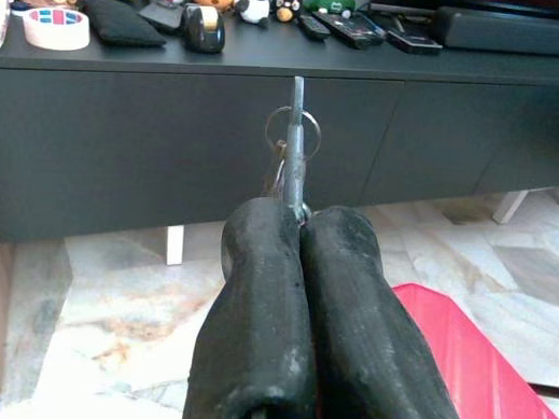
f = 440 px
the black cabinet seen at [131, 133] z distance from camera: 27.4 in
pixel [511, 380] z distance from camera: 18.1 in
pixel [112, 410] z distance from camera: 30.4 in
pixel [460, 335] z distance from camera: 19.5 in
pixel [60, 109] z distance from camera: 24.7 in
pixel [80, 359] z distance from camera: 32.7 in
